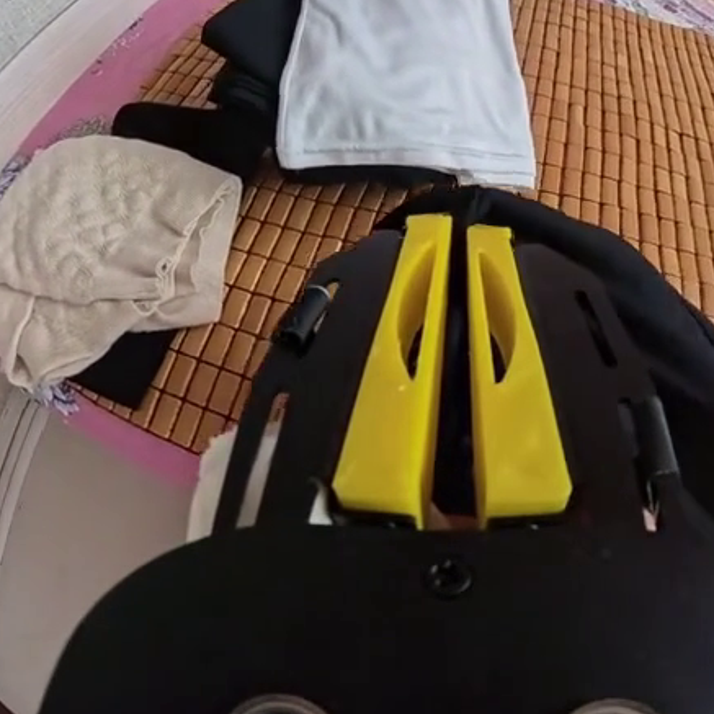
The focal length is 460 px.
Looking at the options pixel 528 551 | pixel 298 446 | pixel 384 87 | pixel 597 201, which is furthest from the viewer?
pixel 597 201

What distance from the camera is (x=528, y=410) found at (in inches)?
2.91

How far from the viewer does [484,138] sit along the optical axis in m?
0.350

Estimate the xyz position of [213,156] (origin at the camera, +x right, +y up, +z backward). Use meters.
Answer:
(-0.157, 0.195, -0.442)

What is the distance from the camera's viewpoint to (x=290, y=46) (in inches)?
12.94

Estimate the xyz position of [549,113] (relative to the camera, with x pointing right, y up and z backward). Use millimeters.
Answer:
(233, 293, -473)

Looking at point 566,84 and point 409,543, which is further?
point 566,84

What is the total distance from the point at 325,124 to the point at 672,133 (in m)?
0.461

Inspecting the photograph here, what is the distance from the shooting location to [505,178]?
1.198ft

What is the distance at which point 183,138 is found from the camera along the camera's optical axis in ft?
1.468

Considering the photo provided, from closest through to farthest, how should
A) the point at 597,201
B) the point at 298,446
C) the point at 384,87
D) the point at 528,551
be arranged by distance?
the point at 528,551, the point at 298,446, the point at 384,87, the point at 597,201

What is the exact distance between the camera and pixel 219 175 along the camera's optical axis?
16.90 inches

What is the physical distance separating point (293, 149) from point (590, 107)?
0.402 m

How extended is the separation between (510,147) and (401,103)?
11.4 cm

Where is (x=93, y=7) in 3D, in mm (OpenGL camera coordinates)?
(-472, 506, -552)

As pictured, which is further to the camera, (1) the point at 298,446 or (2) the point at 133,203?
(2) the point at 133,203

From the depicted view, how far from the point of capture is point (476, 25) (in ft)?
1.105

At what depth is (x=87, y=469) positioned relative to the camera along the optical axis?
16.94 inches

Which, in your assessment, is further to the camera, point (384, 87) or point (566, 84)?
point (566, 84)

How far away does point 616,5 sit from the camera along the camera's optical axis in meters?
0.539

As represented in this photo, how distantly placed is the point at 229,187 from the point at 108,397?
0.234 meters

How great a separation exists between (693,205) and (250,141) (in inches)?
20.21

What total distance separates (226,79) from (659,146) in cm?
50.6
